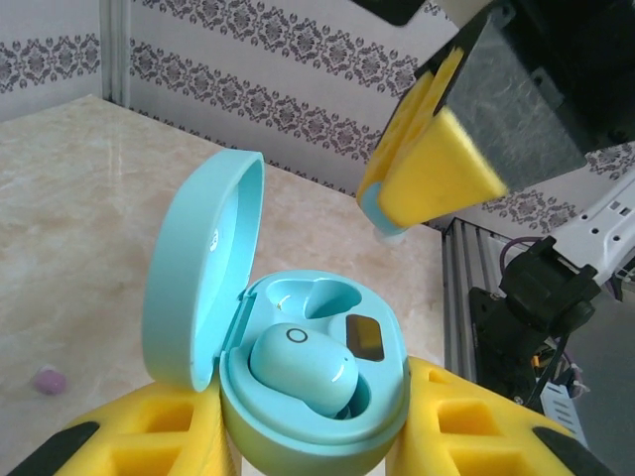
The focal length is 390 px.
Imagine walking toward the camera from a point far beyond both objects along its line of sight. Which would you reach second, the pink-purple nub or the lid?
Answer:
The lid
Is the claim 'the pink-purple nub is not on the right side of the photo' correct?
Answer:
Yes
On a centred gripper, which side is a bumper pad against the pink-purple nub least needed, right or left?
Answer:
Right
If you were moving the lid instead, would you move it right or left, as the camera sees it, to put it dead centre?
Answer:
Right
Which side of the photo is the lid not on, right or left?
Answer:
Right
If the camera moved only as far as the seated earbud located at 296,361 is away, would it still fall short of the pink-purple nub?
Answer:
Yes
